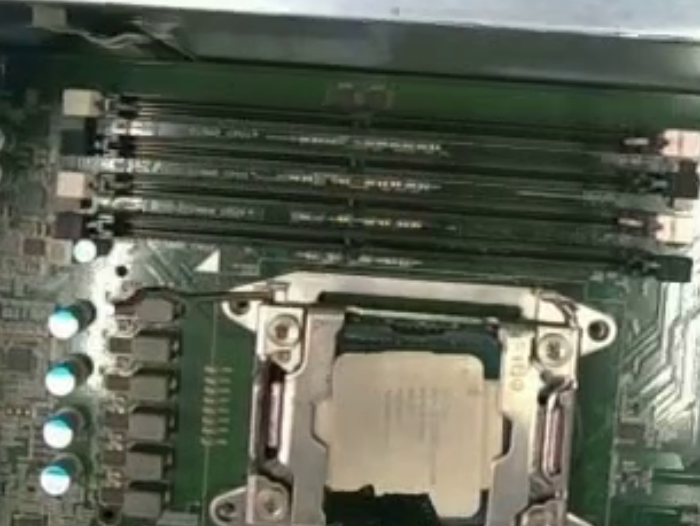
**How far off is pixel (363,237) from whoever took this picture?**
24.2 centimeters

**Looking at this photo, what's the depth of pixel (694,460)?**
25.1 centimeters

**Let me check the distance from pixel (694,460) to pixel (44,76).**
20.3 centimeters

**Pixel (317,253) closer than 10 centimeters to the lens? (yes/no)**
no

